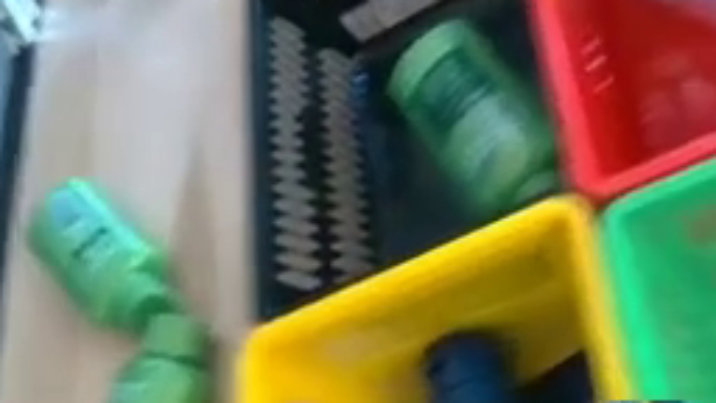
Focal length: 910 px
Measured from the camera, the green bottle seen at (474,110) is 30.5 cm away.
The front-to-back separation from the spot at (661,387) back to the spot at (146,230) is 23.6 cm.
From the look of it, the spot at (188,376) is 35.1 cm from the camera.
Measured in 3D, the distance from the spot at (437,205) to the green bottle seen at (474,110) is 4.3 cm.
The depth of the spot at (527,233) is 23.4 cm.
Of the spot at (437,205) and the spot at (574,116), the camera is farther from the spot at (437,205).
